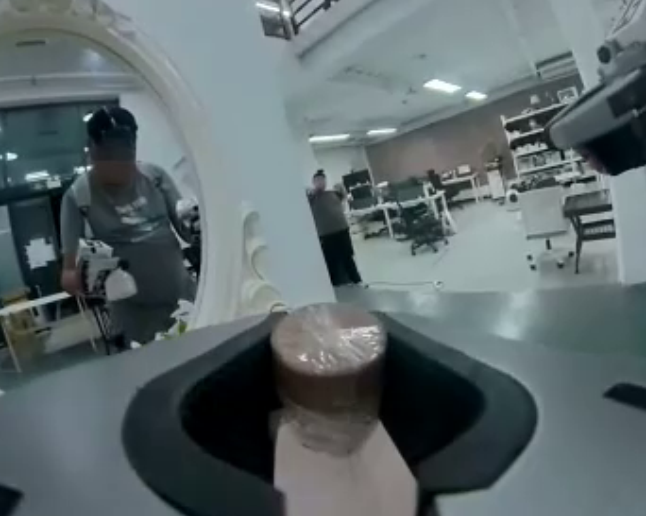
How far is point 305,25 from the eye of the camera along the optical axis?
242.9 cm

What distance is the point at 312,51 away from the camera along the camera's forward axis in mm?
2334

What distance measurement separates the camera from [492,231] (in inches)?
163.85

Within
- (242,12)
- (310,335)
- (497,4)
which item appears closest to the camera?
(310,335)

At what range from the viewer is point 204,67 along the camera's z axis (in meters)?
0.421

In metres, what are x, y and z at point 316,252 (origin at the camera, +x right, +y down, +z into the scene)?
(-0.015, -0.012, 0.634)

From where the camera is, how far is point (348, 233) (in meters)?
3.670

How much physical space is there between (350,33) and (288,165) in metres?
2.310

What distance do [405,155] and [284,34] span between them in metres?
3.354

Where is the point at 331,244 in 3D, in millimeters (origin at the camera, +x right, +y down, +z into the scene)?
(107, -163, 3666)

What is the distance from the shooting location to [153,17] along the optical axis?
1.095ft

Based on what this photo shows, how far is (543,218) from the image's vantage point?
2.433m

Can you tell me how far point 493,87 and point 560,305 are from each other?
4.460 metres

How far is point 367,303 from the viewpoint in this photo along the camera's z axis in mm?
3116

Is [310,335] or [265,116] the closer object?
[310,335]

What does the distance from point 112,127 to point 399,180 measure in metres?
5.284

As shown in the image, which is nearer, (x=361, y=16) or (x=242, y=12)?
(x=242, y=12)

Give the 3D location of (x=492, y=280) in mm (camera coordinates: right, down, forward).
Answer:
(1817, 321, 2912)

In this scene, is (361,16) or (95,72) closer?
(95,72)

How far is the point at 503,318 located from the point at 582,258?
148.9 centimetres

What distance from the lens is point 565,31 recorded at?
1.036 m

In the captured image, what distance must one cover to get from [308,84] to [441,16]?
5.096 ft

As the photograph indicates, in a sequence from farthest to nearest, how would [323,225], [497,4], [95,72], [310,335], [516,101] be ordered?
[516,101]
[323,225]
[497,4]
[95,72]
[310,335]
